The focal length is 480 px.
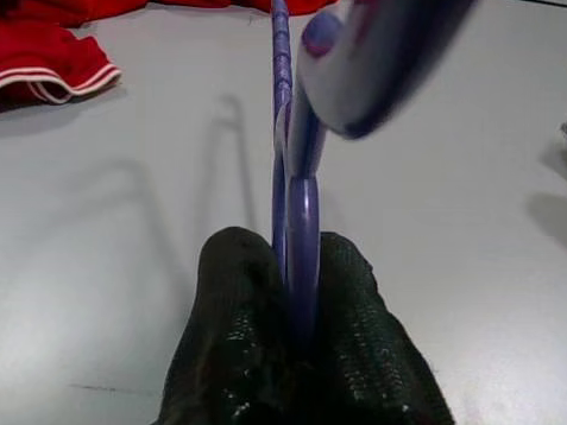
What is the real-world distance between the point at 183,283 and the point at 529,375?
142 mm

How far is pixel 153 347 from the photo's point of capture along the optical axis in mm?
173

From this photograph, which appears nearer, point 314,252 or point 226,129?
point 314,252

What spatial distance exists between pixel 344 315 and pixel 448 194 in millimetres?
243

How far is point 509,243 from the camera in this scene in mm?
267

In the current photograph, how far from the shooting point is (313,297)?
0.070m

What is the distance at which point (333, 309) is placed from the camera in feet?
0.225

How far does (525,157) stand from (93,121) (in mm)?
287

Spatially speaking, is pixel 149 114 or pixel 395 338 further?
pixel 149 114

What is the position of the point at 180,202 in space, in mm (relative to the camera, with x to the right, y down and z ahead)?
(-51, -5, 238)

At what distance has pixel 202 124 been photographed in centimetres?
29.8

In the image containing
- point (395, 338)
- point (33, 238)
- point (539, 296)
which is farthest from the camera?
point (539, 296)

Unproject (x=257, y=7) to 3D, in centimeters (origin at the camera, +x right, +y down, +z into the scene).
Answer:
(-2.7, -20.6, 49.1)

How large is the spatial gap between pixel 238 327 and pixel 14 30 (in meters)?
0.340

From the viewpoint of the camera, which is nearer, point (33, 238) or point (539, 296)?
point (33, 238)

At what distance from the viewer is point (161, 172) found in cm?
25.3

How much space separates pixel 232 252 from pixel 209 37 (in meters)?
0.370

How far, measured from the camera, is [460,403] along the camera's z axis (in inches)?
7.21

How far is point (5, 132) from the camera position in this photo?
254mm

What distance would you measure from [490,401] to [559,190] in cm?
18.8

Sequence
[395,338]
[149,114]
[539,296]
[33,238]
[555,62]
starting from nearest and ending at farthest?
[395,338]
[33,238]
[539,296]
[149,114]
[555,62]

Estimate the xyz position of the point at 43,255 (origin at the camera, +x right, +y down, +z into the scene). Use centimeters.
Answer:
(-9.9, 1.8, 19.5)

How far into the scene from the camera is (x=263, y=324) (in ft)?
0.210
